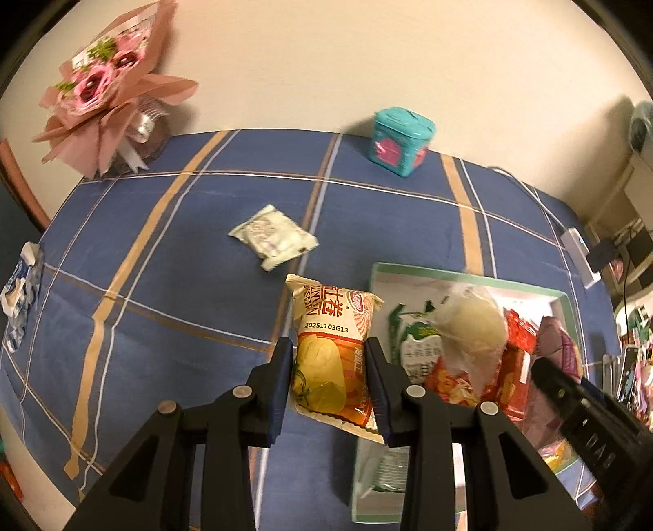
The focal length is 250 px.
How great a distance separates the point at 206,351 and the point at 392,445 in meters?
0.20

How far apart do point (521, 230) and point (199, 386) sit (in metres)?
0.48

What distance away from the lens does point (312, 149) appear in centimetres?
37.1

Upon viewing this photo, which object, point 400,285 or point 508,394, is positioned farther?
point 400,285

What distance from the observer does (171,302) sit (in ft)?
0.77

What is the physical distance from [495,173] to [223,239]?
1.668 feet

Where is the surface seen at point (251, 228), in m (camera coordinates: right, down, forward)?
(-0.082, -0.057, 0.264)

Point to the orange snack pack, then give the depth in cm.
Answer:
(333, 351), 10.9 cm

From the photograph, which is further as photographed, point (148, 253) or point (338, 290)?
point (148, 253)

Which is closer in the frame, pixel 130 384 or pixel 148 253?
pixel 130 384

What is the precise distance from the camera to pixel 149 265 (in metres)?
0.26

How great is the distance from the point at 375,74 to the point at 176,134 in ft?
1.41

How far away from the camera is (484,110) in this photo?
0.30 metres

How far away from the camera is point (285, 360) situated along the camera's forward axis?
0.10m

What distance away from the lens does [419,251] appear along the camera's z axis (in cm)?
27.5

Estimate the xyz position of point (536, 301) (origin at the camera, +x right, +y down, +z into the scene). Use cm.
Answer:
(28.3, 2.8, 24.7)

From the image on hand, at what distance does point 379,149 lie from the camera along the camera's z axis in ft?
1.09

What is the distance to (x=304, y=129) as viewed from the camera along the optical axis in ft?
1.34
